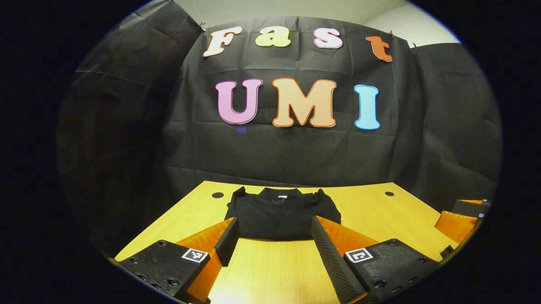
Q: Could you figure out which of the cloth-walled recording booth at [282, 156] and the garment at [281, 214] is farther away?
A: the cloth-walled recording booth
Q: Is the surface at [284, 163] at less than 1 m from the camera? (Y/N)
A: Y
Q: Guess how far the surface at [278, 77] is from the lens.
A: 0.732 m
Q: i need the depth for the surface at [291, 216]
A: 0.443 m
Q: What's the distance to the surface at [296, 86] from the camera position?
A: 0.718 m
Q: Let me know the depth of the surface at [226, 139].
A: 0.851 m
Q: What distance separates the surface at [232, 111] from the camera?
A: 0.827 m
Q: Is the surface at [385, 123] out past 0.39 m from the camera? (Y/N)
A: Y
